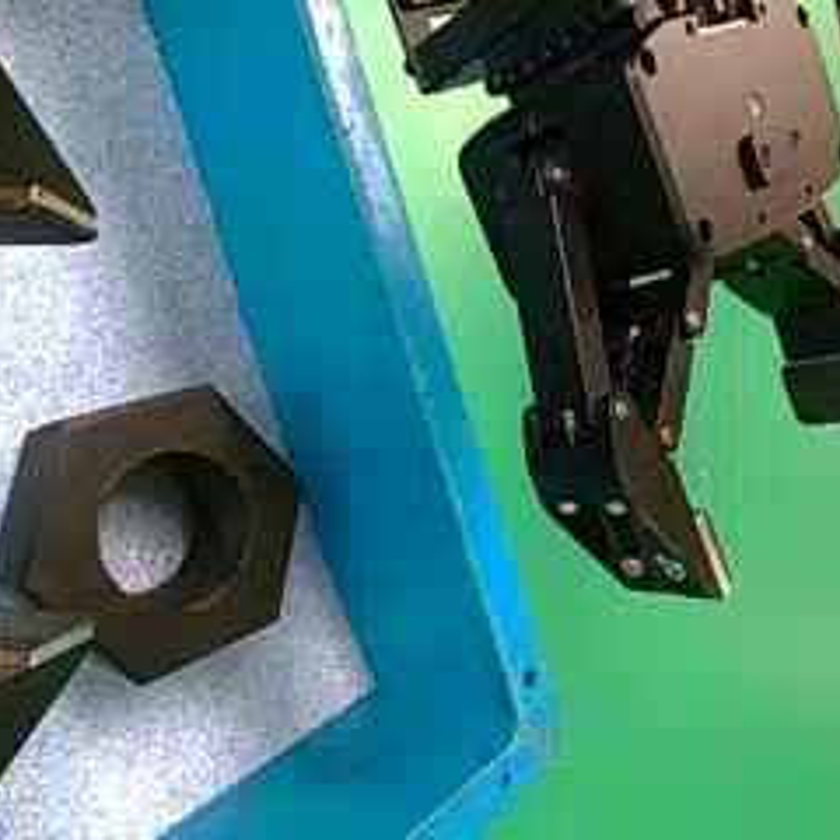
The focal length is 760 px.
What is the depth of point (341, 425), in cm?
29.4
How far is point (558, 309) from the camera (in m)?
0.158
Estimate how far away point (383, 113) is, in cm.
38.5
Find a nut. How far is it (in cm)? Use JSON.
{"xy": [54, 509], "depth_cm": 23.4}
